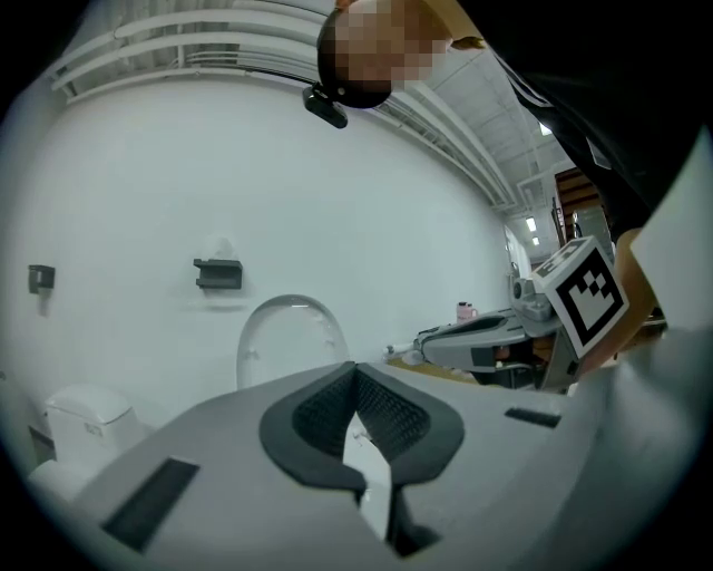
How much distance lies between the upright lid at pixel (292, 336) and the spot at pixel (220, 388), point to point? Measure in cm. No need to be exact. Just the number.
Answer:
40
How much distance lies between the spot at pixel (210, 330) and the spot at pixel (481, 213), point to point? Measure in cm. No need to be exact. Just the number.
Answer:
344
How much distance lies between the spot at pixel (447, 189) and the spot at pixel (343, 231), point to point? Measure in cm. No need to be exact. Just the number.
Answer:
169
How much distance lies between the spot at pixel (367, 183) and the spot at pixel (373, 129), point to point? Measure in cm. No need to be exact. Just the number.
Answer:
84
